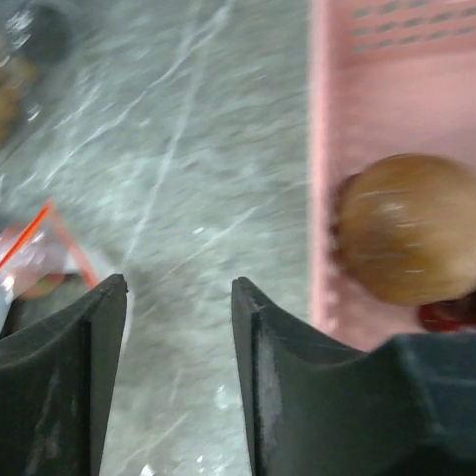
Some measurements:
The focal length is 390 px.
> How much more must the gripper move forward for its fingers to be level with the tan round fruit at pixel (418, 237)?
1.0 inches
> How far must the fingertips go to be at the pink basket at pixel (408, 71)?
8.7 inches
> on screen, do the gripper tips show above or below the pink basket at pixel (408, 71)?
below
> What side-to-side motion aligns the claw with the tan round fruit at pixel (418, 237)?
4.0 inches right
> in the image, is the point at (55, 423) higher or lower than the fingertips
lower
